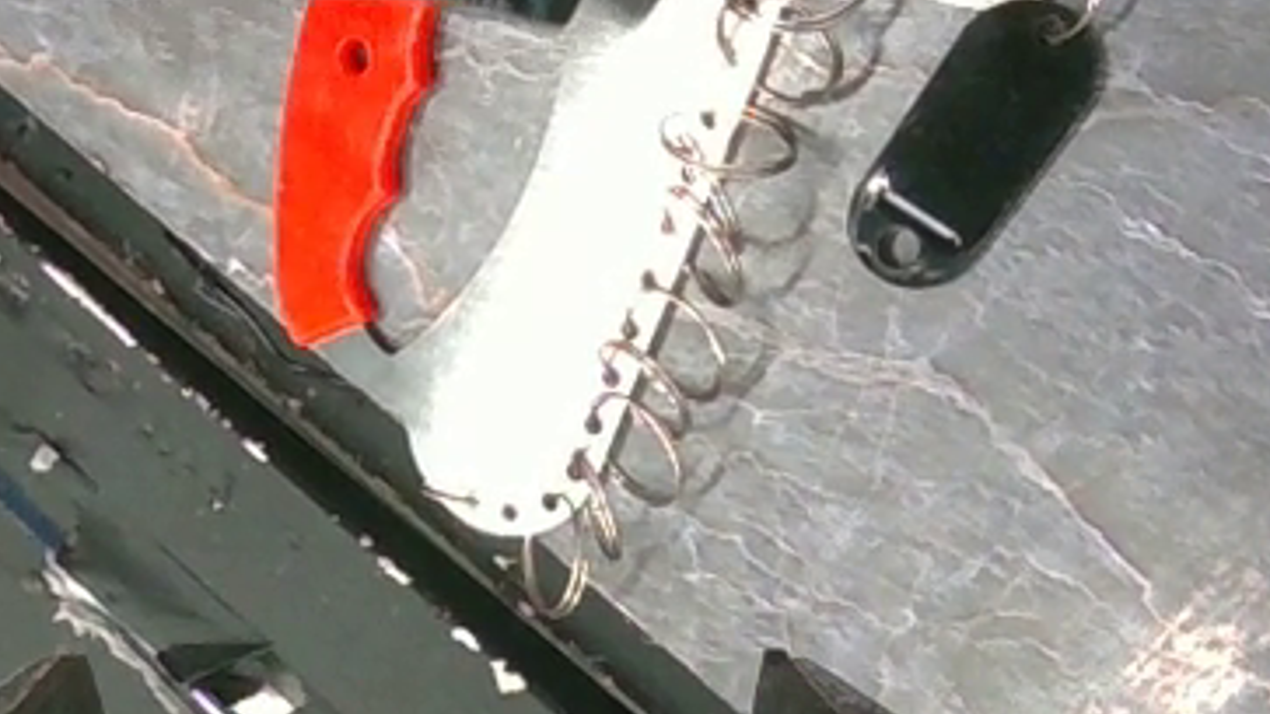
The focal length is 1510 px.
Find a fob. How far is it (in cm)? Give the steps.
Location: (998, 110)
Edge pixels: (875, 273), (1072, 10)
Size in the image = √((1072 - 875)² + (273 - 10)²) = 329 px
Actual size ≈ 4.9 cm
Depth = focal length × actual size / size in the image = 1510 × 4.9 / 329 = 22.5 cm
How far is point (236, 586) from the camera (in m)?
0.344
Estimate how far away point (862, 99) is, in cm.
24.7
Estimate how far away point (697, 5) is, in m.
0.257
